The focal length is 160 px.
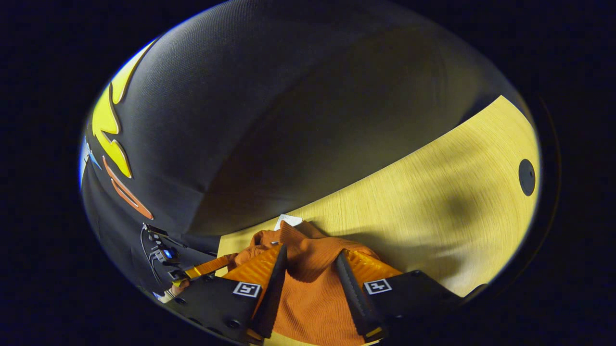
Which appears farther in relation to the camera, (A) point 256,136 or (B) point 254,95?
(A) point 256,136

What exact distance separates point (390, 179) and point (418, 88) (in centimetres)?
17.2

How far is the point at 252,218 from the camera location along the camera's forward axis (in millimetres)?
381

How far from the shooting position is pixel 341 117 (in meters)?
0.14

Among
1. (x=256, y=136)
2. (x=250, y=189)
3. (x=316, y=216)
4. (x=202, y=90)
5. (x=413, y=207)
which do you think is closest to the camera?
(x=202, y=90)

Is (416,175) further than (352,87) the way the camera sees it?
Yes

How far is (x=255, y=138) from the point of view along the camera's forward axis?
0.14 m

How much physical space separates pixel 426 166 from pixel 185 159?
0.34 metres

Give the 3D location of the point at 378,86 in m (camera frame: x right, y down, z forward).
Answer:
(0.061, -0.090, 0.103)

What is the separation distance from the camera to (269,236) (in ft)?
1.18

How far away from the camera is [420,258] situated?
13.1cm

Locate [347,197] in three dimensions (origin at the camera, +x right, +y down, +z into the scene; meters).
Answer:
(0.072, 0.043, 0.281)

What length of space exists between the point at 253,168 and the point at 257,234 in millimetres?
272

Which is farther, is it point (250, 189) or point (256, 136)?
point (250, 189)

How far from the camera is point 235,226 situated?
0.44 metres

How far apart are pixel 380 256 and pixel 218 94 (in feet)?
0.91

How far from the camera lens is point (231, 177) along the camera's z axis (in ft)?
0.63

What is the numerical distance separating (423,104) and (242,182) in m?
0.26

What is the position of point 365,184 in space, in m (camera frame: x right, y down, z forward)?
(0.102, 0.015, 0.266)

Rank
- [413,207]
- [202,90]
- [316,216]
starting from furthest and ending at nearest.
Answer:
[316,216]
[413,207]
[202,90]

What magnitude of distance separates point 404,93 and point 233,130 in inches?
6.68

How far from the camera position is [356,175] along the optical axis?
25.3 centimetres

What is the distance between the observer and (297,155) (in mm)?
176
